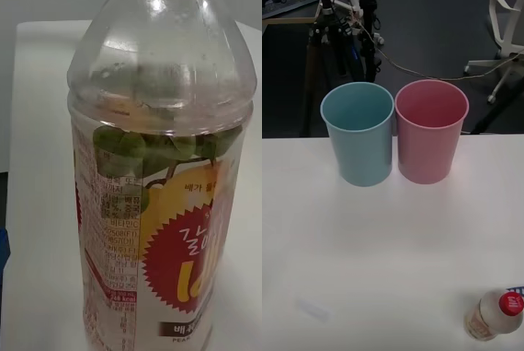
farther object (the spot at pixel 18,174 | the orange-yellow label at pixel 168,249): The spot at pixel 18,174
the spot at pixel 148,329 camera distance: 16.0cm
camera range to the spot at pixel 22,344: 20.3cm
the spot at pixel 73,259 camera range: 25.2cm
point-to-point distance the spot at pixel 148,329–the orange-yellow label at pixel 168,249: 4.6cm
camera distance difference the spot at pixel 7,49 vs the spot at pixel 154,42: 126.4cm
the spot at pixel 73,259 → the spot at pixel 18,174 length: 11.8cm
